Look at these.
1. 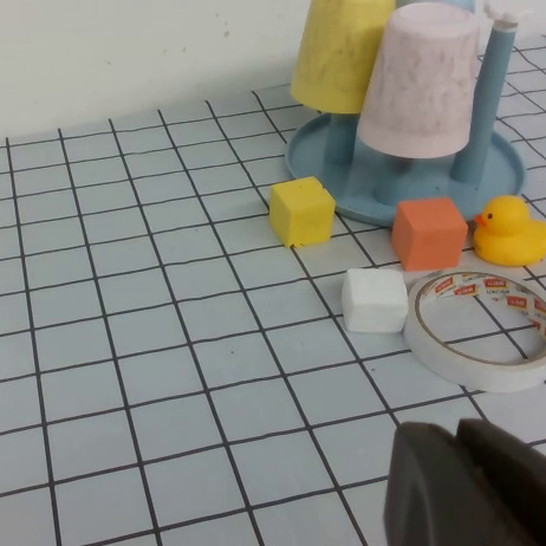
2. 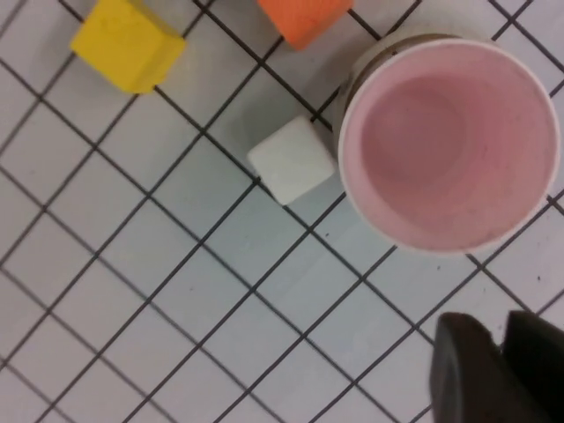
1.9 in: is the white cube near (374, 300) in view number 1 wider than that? no
